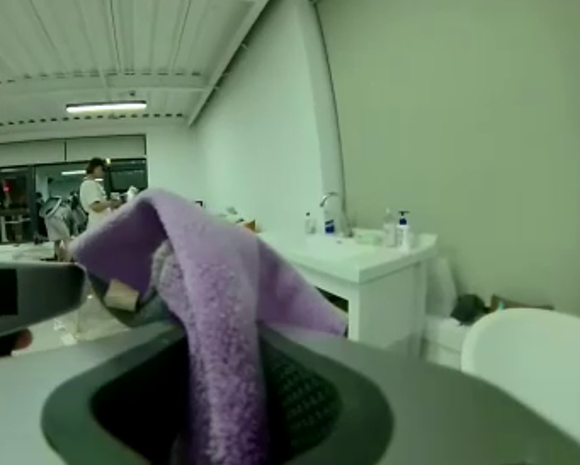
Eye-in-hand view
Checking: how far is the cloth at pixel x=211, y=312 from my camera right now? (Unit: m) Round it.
0.08 m

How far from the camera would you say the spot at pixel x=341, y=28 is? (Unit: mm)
1469 mm

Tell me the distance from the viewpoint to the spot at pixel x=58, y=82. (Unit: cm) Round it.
208 cm

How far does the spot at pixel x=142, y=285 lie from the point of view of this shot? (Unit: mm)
122 mm

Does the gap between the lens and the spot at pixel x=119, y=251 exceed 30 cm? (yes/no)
no

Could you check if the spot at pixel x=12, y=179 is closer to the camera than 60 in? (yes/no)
no

